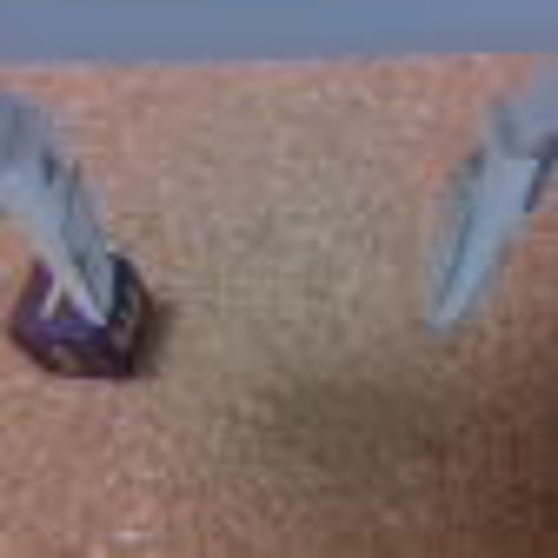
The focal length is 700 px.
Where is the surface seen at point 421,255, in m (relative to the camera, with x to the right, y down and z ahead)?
(0.054, -0.010, 0.277)

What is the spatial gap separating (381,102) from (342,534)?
19.4cm

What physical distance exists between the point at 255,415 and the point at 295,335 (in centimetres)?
3.5

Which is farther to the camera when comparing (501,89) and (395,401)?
(501,89)

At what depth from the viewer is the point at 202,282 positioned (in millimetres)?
285

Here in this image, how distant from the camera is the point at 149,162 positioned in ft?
1.068

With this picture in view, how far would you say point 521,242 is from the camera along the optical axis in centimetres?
27.3

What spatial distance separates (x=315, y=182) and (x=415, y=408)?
0.367ft

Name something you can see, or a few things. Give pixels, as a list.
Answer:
- block (83, 315)

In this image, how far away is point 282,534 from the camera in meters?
0.226

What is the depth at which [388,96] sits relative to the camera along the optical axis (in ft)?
1.071

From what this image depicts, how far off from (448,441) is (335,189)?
11.9cm

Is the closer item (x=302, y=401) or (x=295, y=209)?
(x=302, y=401)

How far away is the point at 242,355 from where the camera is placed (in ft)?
0.866

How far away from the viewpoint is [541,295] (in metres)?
0.259

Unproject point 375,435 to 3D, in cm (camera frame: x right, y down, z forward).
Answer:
(3.1, 5.3, 23.9)

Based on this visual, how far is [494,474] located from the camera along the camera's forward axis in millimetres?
227

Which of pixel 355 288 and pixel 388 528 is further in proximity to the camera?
pixel 355 288
